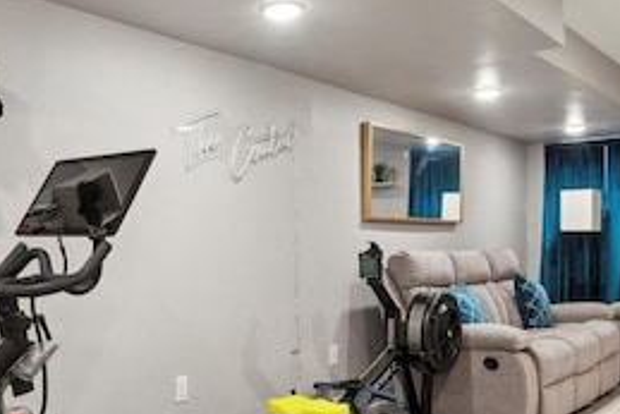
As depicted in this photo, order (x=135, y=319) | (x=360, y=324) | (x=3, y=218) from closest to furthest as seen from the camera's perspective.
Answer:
(x=3, y=218), (x=135, y=319), (x=360, y=324)

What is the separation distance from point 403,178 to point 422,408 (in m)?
1.89

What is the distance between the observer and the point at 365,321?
16.8 ft

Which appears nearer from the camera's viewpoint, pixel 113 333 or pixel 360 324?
pixel 113 333

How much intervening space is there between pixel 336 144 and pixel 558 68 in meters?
1.43

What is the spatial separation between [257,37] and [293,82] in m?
0.81

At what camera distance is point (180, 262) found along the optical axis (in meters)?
3.61

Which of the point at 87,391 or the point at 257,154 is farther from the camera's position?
the point at 257,154

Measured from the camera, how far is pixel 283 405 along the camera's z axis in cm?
343

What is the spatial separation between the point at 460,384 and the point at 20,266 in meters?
3.09

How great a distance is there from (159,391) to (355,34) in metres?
2.07

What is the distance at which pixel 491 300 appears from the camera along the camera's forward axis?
5.56 metres

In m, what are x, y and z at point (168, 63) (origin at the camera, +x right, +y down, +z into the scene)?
(-0.74, -0.74, 3.62)

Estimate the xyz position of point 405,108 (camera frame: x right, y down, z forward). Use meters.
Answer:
(0.71, -0.76, 5.69)

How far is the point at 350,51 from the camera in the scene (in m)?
4.06

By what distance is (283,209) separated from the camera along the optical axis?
438 cm

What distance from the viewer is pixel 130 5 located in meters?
3.14

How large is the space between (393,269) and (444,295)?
2.11ft

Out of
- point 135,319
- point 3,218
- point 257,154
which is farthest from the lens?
point 257,154

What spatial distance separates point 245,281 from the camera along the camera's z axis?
4.05m

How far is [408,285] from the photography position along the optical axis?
4.86 meters

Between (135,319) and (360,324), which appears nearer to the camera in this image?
(135,319)

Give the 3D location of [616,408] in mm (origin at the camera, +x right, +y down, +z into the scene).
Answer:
(2041, 1376, 5064)
